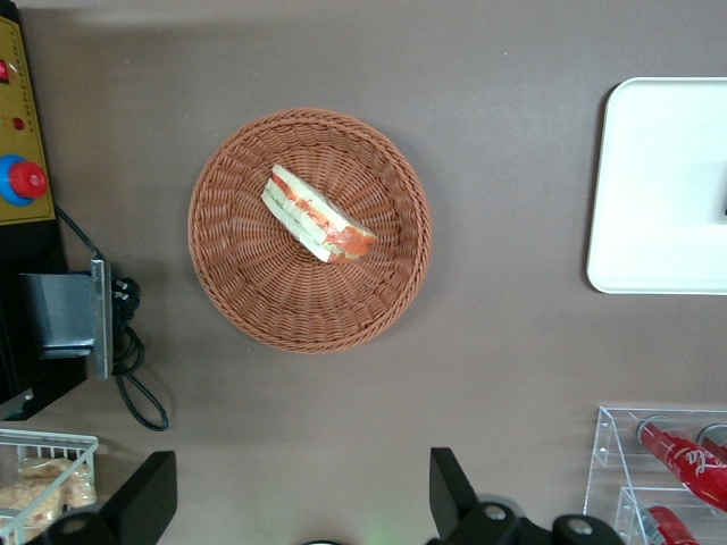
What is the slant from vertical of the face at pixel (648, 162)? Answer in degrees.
90
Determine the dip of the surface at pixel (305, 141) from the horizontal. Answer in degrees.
50
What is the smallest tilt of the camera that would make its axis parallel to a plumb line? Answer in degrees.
11
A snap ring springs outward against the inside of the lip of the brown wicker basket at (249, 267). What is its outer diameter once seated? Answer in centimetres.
27.2
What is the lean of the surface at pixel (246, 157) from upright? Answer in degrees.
43
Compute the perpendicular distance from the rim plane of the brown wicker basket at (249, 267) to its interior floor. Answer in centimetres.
4.9
